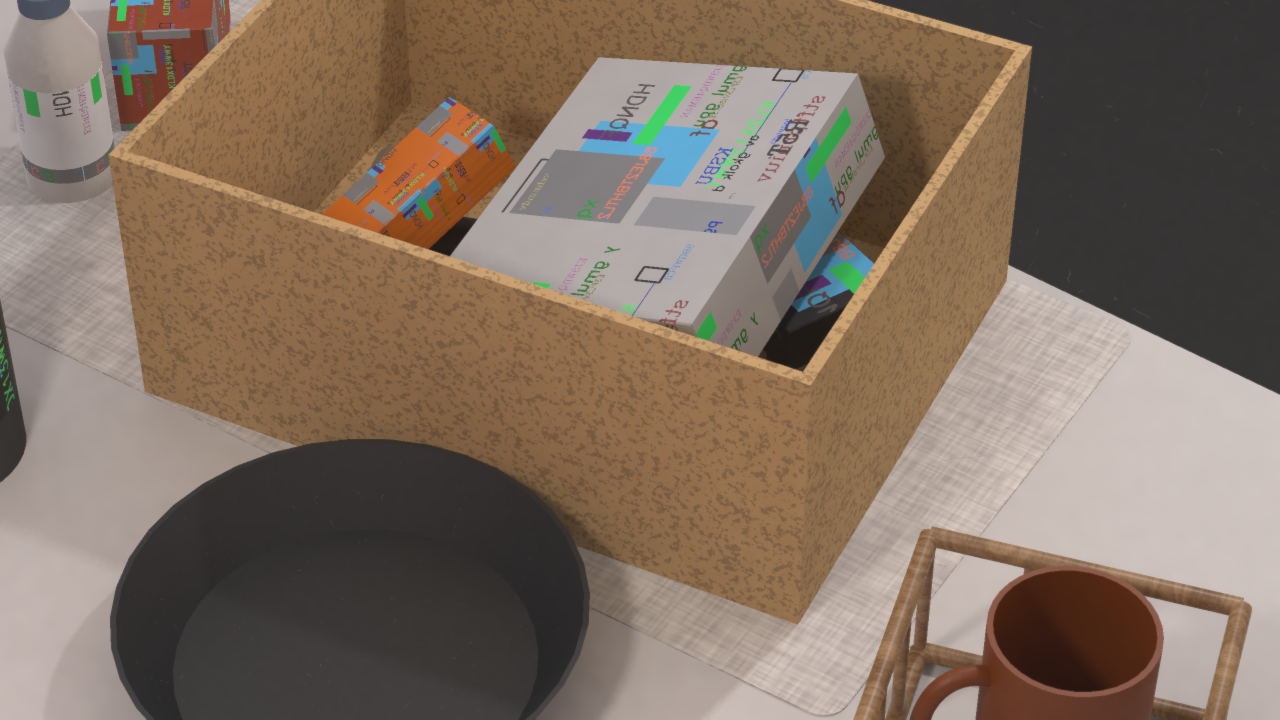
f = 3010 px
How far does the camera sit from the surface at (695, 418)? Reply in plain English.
Maybe 1.49 m.
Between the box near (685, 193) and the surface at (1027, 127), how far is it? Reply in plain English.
Looks like 1.66 m.
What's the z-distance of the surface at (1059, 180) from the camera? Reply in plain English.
Maybe 3.13 m.
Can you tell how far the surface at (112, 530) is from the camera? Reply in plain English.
Roughly 1.61 m.
